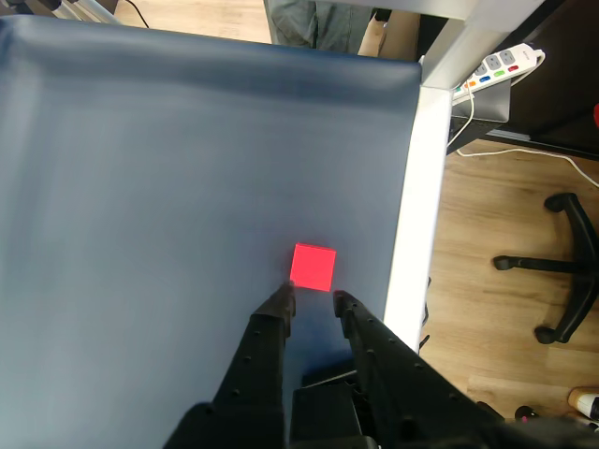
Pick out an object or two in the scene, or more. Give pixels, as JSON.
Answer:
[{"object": "white power strip", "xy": [505, 64]}, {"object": "red cube", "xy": [312, 267]}, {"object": "wooden floor", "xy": [495, 281]}]

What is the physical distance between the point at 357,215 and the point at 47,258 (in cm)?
27.8

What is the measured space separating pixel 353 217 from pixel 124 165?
207 millimetres

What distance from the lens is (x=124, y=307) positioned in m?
0.200

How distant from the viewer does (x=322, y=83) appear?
0.654 ft

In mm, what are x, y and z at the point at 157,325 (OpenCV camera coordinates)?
(-116, 87, 198)

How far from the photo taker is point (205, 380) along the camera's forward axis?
19.5cm

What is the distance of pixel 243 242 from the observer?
19.8 centimetres

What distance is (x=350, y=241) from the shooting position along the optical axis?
19.6cm

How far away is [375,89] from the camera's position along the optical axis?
0.199 meters

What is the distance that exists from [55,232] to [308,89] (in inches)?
10.18

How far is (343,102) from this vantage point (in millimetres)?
201

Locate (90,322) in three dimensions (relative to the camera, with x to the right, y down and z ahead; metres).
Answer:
(-0.177, 0.086, 0.200)

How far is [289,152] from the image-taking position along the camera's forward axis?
20.1cm

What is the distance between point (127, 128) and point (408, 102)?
250 mm
